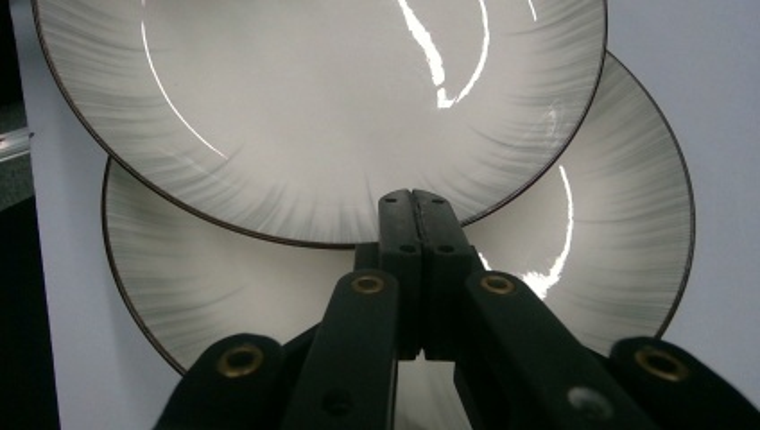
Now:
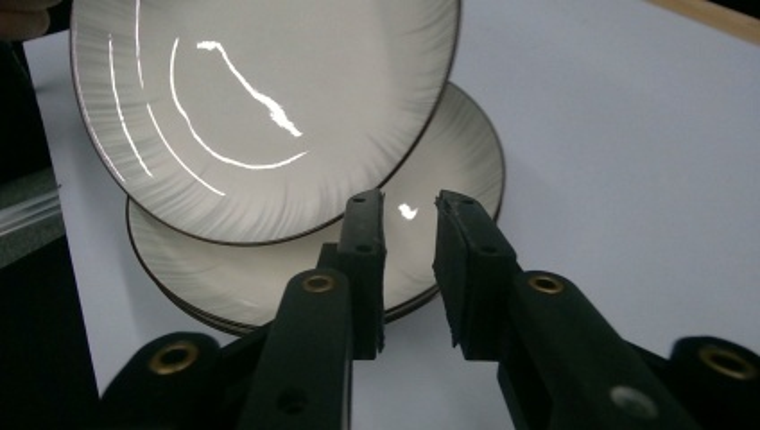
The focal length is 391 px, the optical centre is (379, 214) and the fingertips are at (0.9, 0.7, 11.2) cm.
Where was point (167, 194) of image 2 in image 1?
[186, 174]
